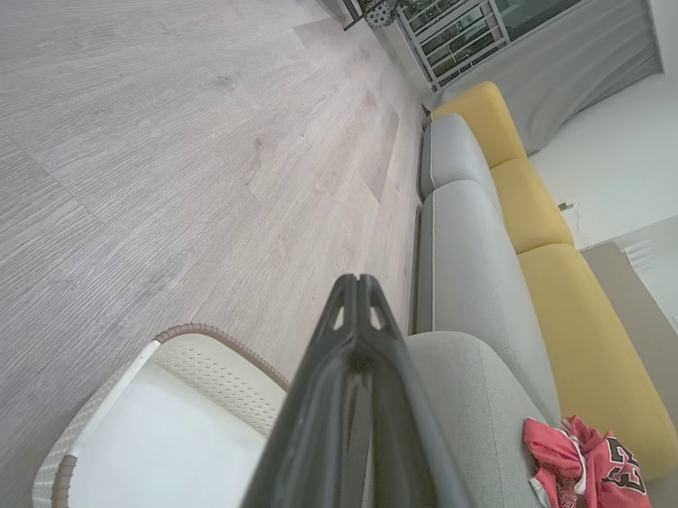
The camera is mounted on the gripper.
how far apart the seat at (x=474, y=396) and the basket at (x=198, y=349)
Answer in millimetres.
451
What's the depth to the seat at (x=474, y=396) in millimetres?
586
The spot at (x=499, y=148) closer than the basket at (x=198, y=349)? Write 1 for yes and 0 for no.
0
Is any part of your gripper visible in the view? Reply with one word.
Yes
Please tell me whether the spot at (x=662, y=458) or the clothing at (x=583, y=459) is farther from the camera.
spot at (x=662, y=458)
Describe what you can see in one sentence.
Your dark gripper points out over a pale wood-look floor, with a white basket beside it and a grey and yellow sofa along the right that has a red garment lying on it.
